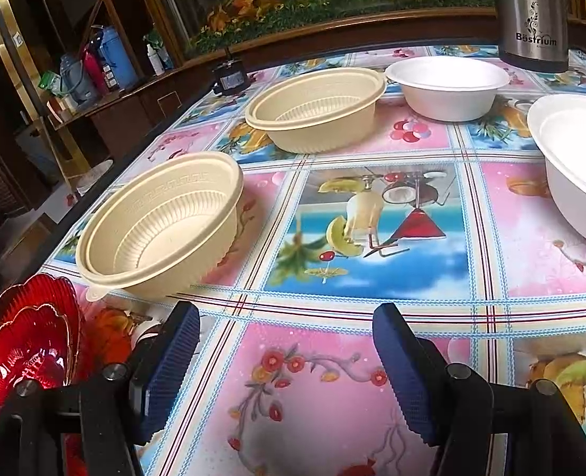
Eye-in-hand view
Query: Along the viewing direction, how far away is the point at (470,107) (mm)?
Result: The depth is 248 mm.
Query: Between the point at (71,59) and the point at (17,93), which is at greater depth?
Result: That's the point at (17,93).
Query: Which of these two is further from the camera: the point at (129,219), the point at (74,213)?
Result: The point at (74,213) is the farther one.
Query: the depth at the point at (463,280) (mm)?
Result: I'd estimate 163 mm.
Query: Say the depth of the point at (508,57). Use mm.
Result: Roughly 358 mm.
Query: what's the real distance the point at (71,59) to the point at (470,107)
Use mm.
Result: Approximately 2000 mm.
